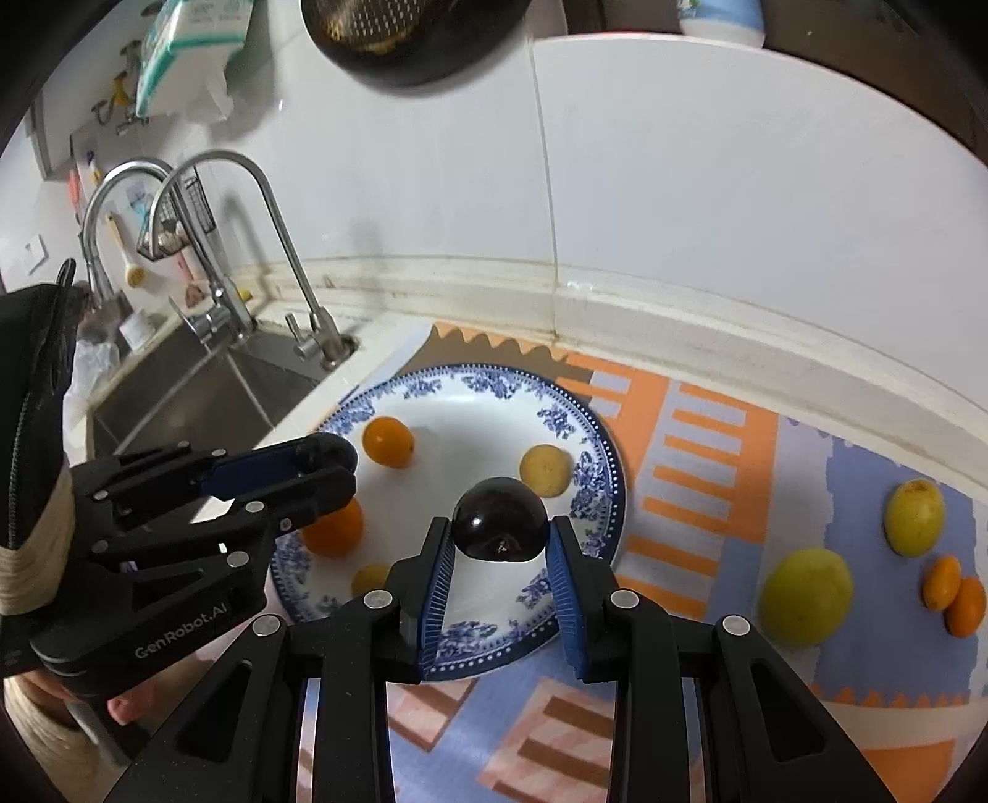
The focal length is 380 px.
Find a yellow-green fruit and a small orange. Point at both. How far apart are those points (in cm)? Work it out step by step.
Yellow-green fruit: at (807, 595), depth ≈ 11.1 cm
Small orange: at (389, 441), depth ≈ 22.7 cm
Difference across the image ≈ 21.0 cm
Depth difference = 22.7 − 11.1 = 11.6 cm
Straight-line distance = √(difference across the image² + depth difference²) = √(21.0² + 11.6²) = 24.0 cm
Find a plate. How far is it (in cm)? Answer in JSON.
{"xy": [475, 419], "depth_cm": 25.8}
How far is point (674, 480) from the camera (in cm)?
20.7
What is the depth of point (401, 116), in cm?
23.7
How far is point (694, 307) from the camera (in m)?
0.25
